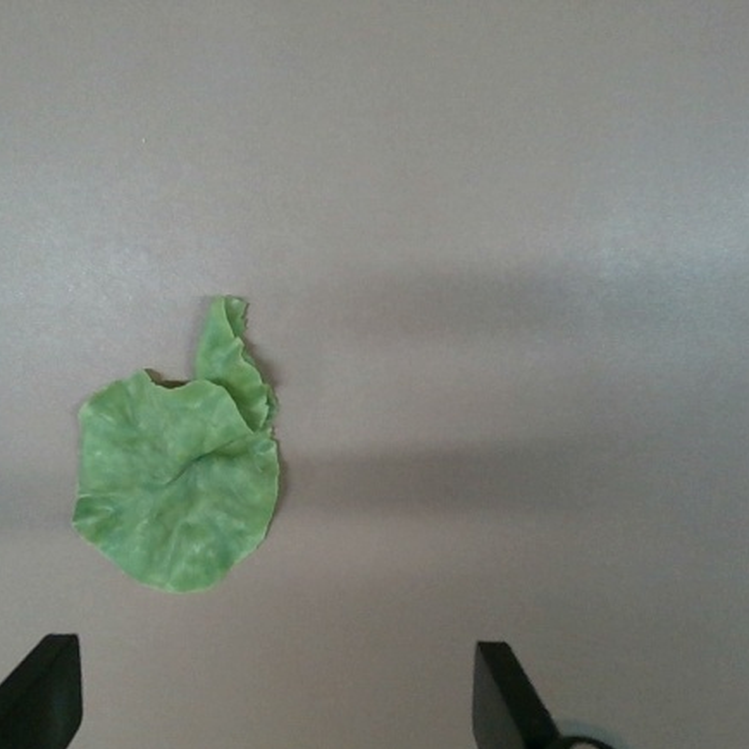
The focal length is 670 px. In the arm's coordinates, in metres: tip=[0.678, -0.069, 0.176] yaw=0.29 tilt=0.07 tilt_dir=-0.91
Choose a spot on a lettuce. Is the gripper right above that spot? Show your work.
Lettuce: pixel (178, 482)
Where the gripper would land: (292, 488)
Offset right in the picture ≈ -0.058 m
Offset up in the picture ≈ 0.005 m
Picture right, in the arm's axes = (cos(yaw), sin(yaw)) = (cos(0.29), sin(0.29)) = (0.958, 0.286)
Picture up, in the arm's axes = (-sin(yaw), cos(yaw)) = (-0.286, 0.958)
Move = offset right * picture right + offset up * picture up = -0.058 * (0.958, 0.286) + 0.005 * (-0.286, 0.958) = (-0.057, -0.012) m
New position = tip + move = (0.678, -0.069) + (-0.057, -0.012) = (0.621, -0.081) m
Length of the move = sqrt((-0.057)^2 + (-0.012)^2) = 0.058 m
Lined up (within 0.02 m)? 0.058 >= 0.02, so no
